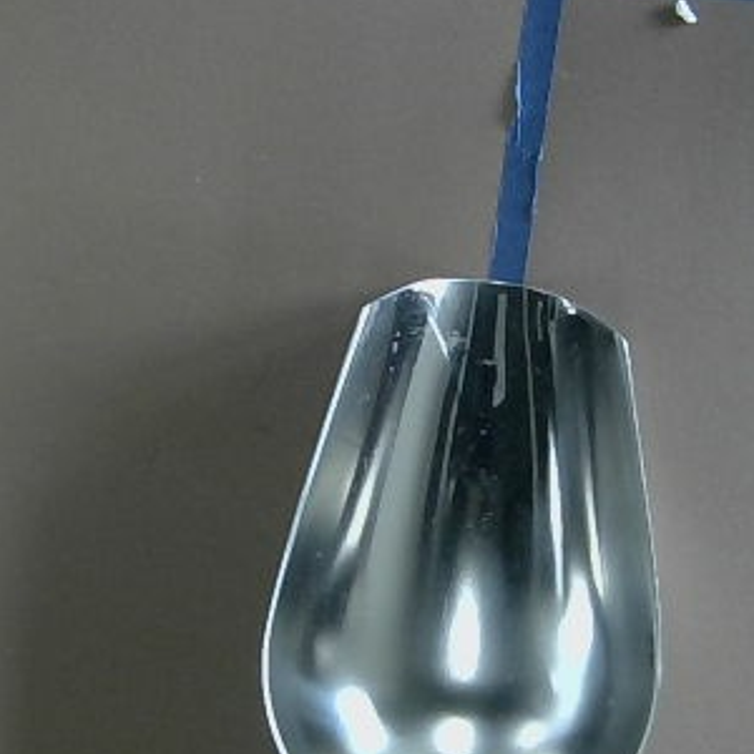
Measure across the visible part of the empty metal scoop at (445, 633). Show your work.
Real span ≈ 9.8 cm
Edge pixels: (265, 633), (657, 633)
Span in the image = 657 - 265 = 392 px
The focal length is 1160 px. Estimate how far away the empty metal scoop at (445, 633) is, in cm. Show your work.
Depth = focal length * real span / span in the image = 1160 * 9.8 / 392 = 29.0 cm
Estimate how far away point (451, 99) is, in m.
0.32
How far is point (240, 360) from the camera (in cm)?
32.7
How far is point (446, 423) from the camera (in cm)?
30.4
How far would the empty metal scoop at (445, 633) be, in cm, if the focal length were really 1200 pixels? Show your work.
Depth = focal length * real span / span in the image = 1200 * 9.8 / 392 = 30.0 cm
